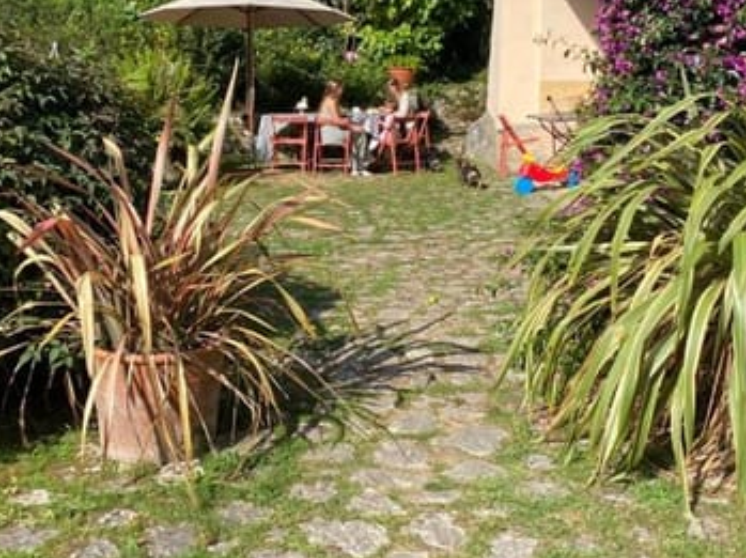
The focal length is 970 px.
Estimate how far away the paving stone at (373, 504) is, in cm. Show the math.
Edges: (352, 496), (404, 515)
Real span ~ 16.8 cm
Span in the image = sqrt((404 - 352)**2 + (515 - 496)**2) = 55 px
Depth = focal length * real span / span in the image = 970 * 16.8 / 55 = 296.3 cm
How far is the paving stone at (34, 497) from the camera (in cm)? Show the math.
Edges: (10, 500), (52, 496)
Real span ~ 13.2 cm
Span in the image = sqrt((52 - 10)**2 + (500 - 496)**2) = 42 px
Depth = focal length * real span / span in the image = 970 * 13.2 / 42 = 304.9 cm
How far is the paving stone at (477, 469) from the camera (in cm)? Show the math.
Edges: (446, 475), (500, 466)
Real span ~ 18.1 cm
Span in the image = sqrt((500 - 446)**2 + (475 - 466)**2) = 55 px
Depth = focal length * real span / span in the image = 970 * 18.1 / 55 = 319.2 cm
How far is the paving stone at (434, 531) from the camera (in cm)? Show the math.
Edges: (411, 531), (465, 531)
Real span ~ 15.7 cm
Span in the image = 465 - 411 = 54 px
Depth = focal length * real span / span in the image = 970 * 15.7 / 54 = 282.0 cm
